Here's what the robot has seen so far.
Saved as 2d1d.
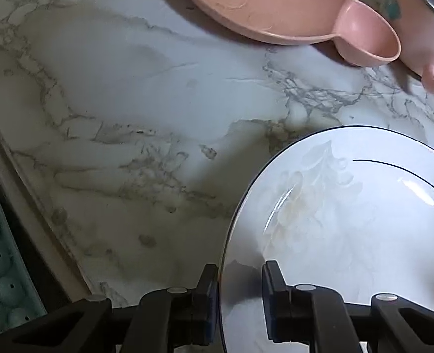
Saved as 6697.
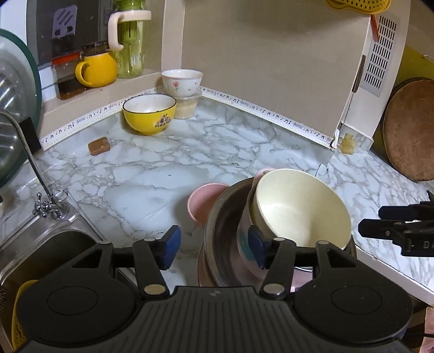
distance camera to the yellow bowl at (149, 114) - 0.399m
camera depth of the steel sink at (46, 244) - 0.252m
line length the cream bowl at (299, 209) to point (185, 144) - 0.300m
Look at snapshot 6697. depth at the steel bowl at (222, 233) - 0.213m
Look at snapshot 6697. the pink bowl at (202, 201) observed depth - 0.265m
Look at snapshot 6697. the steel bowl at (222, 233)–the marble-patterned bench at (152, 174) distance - 0.214m
